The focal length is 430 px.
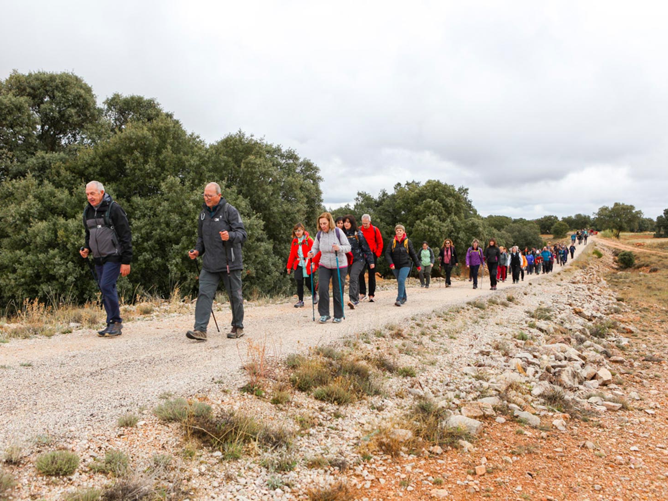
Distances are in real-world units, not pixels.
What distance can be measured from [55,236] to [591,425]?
18.6 m

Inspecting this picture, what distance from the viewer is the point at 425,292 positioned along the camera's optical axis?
16442 mm

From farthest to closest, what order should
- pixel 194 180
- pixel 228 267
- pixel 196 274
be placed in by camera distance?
pixel 194 180, pixel 196 274, pixel 228 267

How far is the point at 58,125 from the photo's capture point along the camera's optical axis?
876 inches

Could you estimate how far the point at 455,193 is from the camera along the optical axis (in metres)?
43.3

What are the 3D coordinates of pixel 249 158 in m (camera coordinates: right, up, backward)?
(-4.81, 5.19, -24.08)

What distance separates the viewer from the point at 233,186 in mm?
21731

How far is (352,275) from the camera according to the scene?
11.3 m

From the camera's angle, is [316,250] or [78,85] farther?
[78,85]

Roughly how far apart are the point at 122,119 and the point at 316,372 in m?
25.9

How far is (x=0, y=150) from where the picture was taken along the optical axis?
63.7 feet

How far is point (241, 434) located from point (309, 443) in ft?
2.48

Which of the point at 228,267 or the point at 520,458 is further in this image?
the point at 228,267

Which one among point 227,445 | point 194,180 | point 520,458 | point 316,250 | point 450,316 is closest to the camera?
point 227,445

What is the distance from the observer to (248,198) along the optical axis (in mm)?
24187

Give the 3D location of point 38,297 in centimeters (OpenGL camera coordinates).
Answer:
(-1013, -159, -1446)

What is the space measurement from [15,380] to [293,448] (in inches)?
134

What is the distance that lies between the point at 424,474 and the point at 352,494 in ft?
3.02

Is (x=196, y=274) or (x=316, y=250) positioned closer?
(x=316, y=250)

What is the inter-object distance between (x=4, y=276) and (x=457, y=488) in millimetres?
18960

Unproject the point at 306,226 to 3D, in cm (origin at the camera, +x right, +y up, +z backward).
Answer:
(-211, 183, -3223)

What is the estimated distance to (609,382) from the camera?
8170mm

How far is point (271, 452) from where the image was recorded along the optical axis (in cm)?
409
